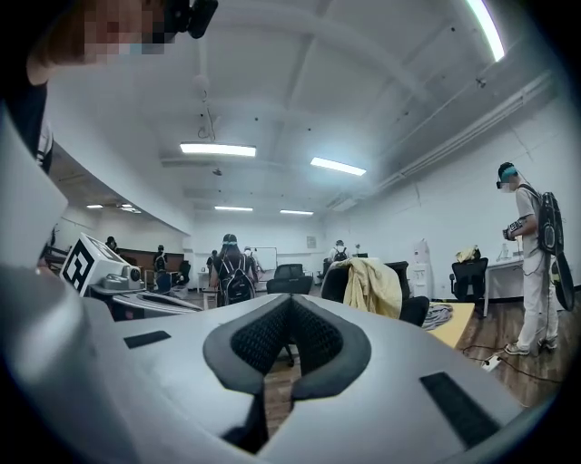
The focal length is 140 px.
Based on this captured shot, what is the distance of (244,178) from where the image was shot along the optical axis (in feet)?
12.743

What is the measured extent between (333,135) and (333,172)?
123.7cm

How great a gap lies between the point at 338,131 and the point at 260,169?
7.184 ft

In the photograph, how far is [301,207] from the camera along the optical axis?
5680 mm

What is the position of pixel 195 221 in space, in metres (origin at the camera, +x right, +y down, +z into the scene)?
(-4.074, -0.309, 5.143)

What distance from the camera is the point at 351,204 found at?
4542 millimetres

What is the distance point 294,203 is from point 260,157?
256.1cm

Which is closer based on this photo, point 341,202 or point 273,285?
point 273,285

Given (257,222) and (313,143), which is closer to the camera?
(313,143)

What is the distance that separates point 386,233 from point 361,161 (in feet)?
6.996

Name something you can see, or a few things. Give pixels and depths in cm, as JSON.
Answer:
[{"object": "garment", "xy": [374, 286], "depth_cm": 33.6}]

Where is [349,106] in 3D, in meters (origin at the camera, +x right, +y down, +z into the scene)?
(1.102, -2.317, 1.962)

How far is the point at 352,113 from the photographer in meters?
2.109

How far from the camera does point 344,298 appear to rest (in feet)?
1.277

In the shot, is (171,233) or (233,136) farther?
(171,233)

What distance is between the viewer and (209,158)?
2927mm

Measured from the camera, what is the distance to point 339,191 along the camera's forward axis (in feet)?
14.418

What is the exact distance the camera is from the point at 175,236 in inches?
167.67
